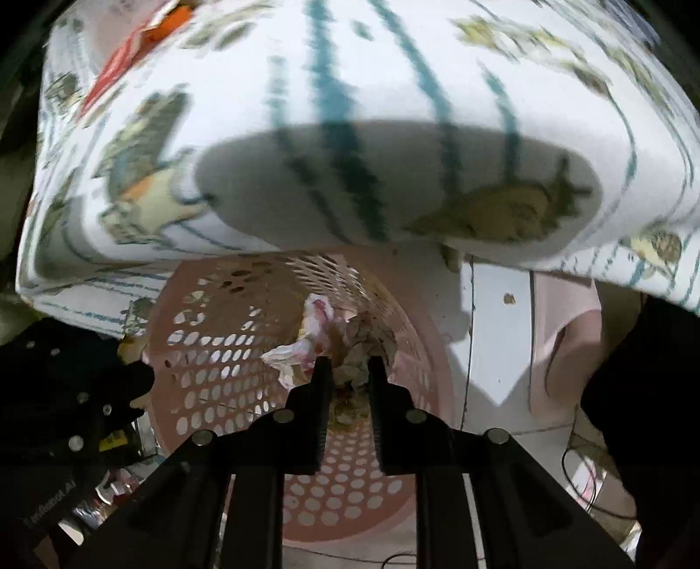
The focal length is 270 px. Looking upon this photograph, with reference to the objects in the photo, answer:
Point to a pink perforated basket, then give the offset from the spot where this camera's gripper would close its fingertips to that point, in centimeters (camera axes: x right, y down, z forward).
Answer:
[218, 350], offset (-14.7, 2.5, 14.0)

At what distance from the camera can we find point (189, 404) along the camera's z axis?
0.216 meters

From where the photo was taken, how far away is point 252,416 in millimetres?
295

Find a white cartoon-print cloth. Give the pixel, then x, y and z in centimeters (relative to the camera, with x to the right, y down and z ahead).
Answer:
[350, 65], at (0.0, -4.4, 3.8)

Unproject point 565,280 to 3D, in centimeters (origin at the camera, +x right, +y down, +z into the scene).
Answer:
(28.2, -1.8, 26.8)

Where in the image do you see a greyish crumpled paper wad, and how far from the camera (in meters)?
(350,381), 0.122 meters

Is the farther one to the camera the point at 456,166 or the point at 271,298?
the point at 271,298

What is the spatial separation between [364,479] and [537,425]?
0.293 m

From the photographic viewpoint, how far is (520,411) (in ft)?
1.021

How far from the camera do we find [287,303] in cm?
33.4

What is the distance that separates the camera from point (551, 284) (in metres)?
0.289

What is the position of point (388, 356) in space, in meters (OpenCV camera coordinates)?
(0.021, 0.032, 0.139)

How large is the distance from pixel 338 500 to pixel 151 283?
0.276 metres

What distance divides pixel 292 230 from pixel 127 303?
0.262 meters

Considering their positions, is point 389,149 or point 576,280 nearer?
point 389,149

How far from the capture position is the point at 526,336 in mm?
322

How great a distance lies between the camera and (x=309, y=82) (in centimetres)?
3.9

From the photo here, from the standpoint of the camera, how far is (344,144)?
39 millimetres

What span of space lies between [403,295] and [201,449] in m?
0.122

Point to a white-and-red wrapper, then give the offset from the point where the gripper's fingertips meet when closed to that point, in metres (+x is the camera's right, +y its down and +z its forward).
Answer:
[306, 345], offset (-0.024, -0.010, 0.011)

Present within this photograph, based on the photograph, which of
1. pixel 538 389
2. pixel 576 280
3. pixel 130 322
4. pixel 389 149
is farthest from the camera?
pixel 538 389
